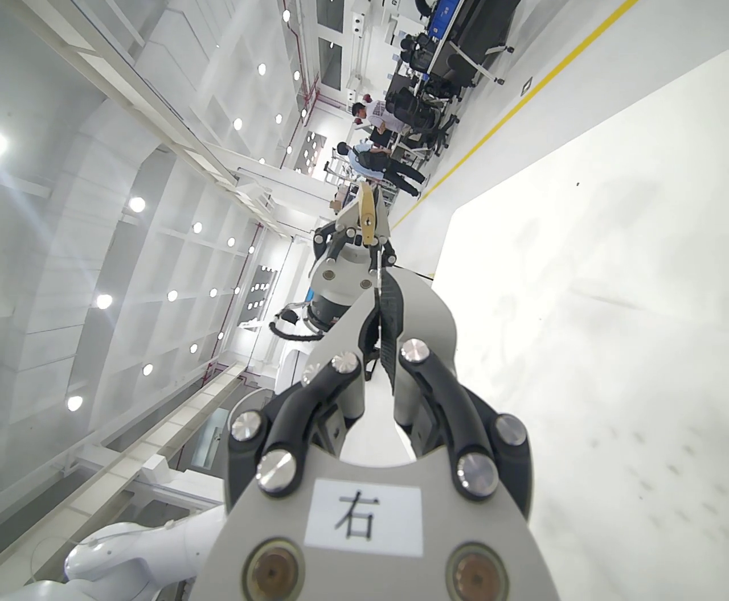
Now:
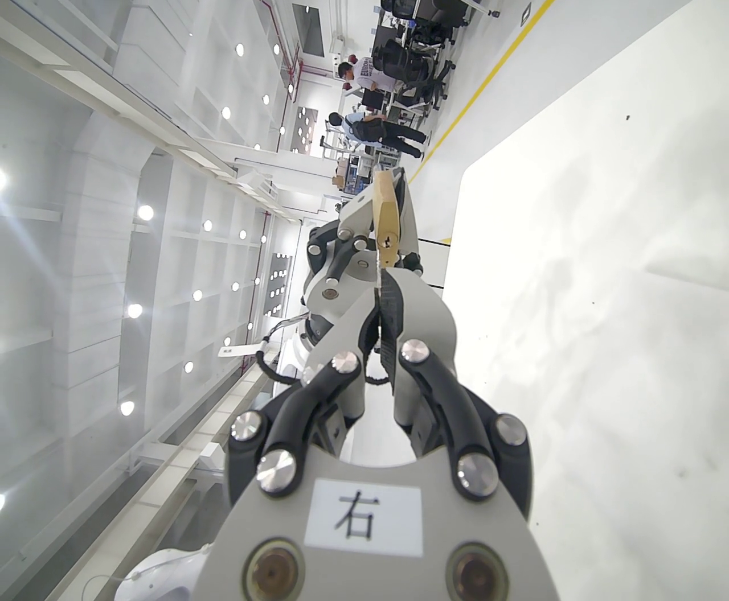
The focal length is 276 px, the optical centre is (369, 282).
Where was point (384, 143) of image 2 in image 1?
[385, 176]
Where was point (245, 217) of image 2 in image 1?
[237, 225]
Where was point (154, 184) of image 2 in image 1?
[152, 178]
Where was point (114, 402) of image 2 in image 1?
[62, 395]
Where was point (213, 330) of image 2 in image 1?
[181, 334]
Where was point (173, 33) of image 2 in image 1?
[200, 42]
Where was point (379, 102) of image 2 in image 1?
[385, 141]
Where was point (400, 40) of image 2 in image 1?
[412, 89]
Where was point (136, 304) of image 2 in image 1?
[107, 295]
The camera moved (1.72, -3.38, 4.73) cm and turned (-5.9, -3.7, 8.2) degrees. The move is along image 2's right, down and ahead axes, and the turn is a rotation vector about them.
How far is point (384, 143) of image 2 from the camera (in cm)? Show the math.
In image 1: (385, 176)
Lens distortion: small
With the camera's turn undone = (385, 176) rotated by (5.9, 3.7, -8.2) degrees = (386, 139)
Parallax in y = 139 - 143 = -4 px, too small to triangulate
Depth ≈ 480.9 cm
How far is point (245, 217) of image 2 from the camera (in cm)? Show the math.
In image 1: (237, 225)
Lens distortion: small
With the camera's turn undone = (237, 225) rotated by (5.9, 3.7, -8.2) degrees = (247, 215)
Parallax in x = 247 - 245 = 2 px, too small to triangulate
Depth ≈ 702.1 cm
